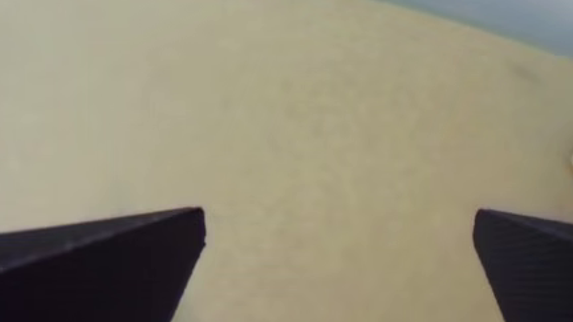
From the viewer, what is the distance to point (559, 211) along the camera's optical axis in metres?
0.311

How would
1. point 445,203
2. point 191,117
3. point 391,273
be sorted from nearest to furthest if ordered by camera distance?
point 391,273, point 445,203, point 191,117

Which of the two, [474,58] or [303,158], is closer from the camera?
[303,158]

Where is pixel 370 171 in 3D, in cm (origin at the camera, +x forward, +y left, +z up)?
(32.5, -6.0, -0.8)

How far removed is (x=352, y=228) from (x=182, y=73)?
0.181m

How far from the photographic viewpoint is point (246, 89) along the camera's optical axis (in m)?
0.355

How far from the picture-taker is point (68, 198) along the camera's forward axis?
30.4 centimetres

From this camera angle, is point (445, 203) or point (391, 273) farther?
point (445, 203)

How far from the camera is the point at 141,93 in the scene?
34.9cm

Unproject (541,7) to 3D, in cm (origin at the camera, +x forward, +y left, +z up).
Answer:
(40.9, -27.0, 16.0)

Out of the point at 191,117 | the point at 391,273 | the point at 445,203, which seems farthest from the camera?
the point at 191,117

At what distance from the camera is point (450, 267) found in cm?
29.1

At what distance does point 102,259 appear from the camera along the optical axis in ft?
0.235

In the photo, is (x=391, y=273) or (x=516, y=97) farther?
(x=516, y=97)

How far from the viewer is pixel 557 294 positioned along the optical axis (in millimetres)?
69

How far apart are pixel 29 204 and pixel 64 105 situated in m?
0.088

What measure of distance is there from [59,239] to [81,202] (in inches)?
10.29

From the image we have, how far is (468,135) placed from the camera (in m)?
0.341

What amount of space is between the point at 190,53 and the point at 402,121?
0.599 feet

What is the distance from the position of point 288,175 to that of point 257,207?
32mm

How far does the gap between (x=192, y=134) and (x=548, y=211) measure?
27.8 centimetres

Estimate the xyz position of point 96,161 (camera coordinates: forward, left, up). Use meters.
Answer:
(0.319, 0.142, -0.003)

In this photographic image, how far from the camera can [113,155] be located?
0.322m
